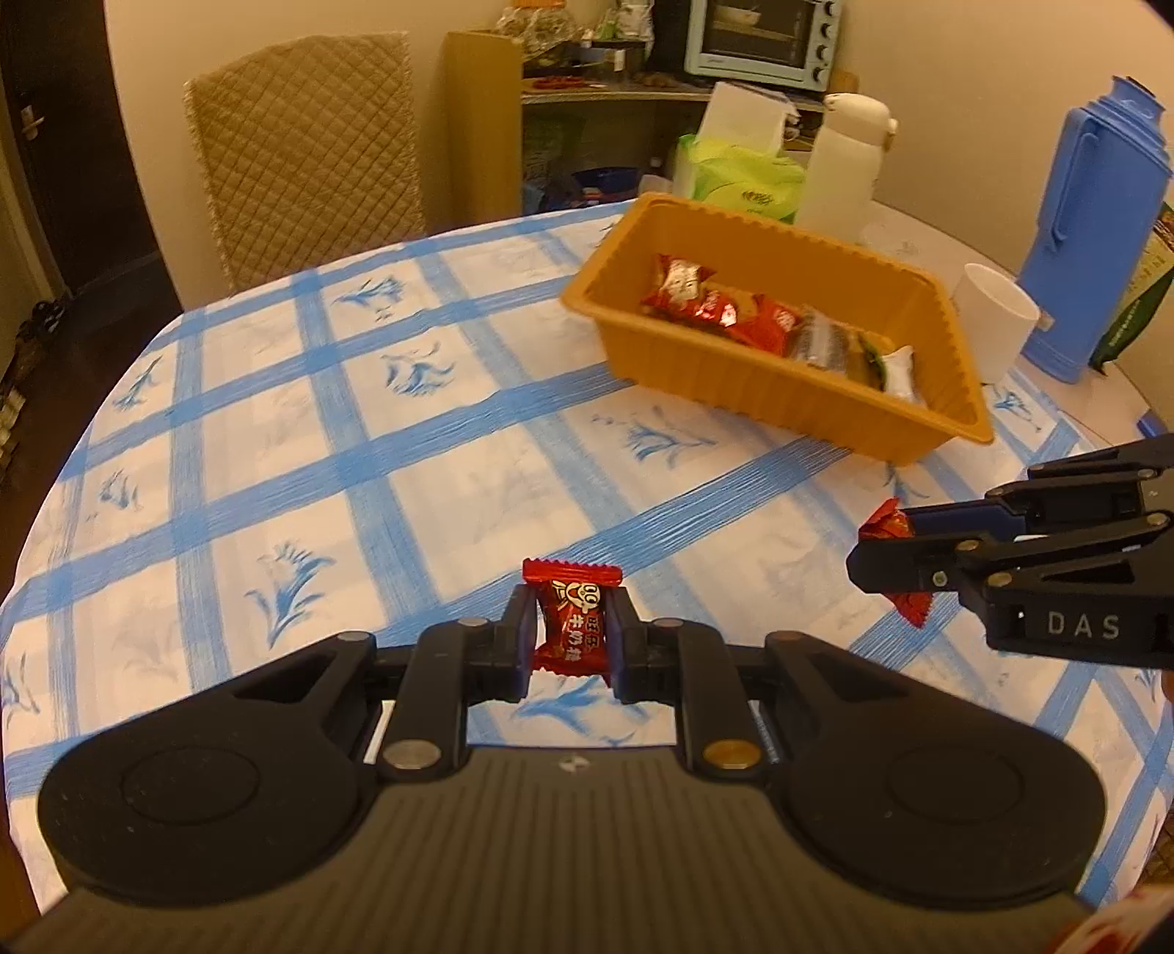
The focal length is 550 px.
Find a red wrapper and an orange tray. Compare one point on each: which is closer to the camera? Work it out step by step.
Red wrapper: at (569, 588), depth ≈ 15.3 cm
Orange tray: at (874, 293), depth ≈ 39.7 cm
Comparison: 15.3 < 39.7
Closer: red wrapper
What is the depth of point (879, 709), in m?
0.063
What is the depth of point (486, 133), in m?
0.905
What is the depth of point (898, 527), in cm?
16.6
